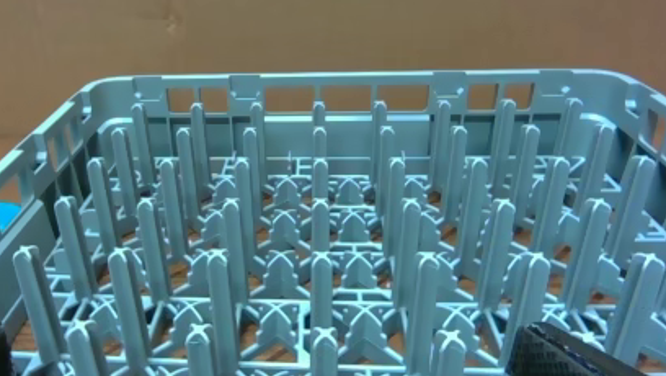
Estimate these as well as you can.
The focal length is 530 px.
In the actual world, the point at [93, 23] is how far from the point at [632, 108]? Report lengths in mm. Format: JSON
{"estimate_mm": 527}
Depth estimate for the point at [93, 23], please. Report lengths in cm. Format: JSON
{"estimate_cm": 54.7}
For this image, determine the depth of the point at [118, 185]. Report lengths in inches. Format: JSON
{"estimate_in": 17.9}
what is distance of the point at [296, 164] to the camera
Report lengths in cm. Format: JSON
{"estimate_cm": 51.0}
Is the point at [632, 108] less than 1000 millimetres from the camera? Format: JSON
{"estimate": true}
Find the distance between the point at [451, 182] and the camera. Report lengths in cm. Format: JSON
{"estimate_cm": 45.9}
